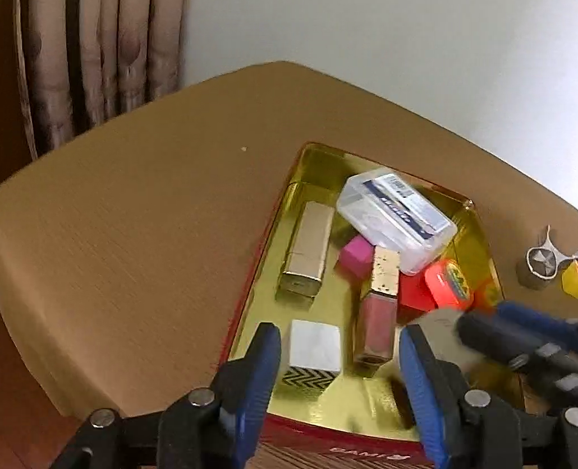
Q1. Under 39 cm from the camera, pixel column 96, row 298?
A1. Yep

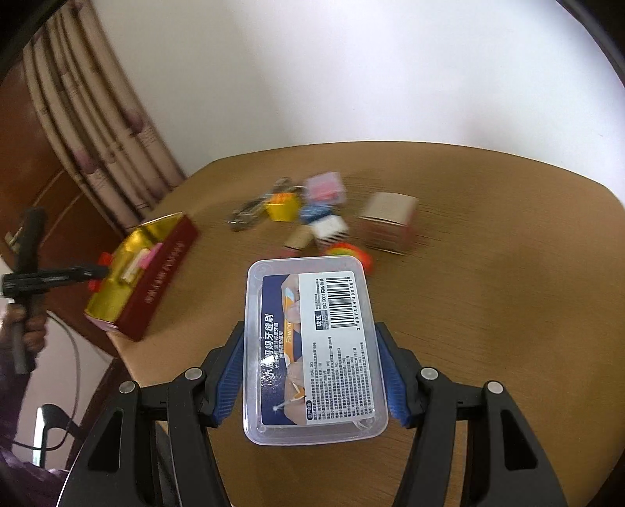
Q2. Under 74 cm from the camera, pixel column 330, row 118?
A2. Yep

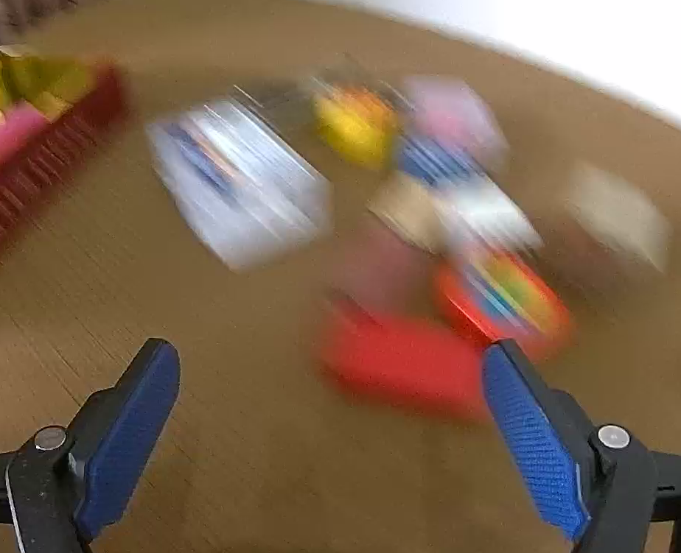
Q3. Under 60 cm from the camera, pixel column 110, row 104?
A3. Yep

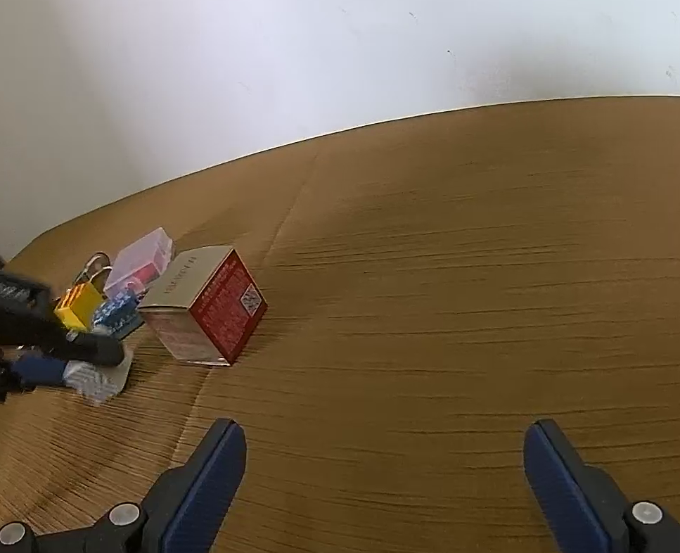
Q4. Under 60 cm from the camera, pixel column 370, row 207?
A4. Yep

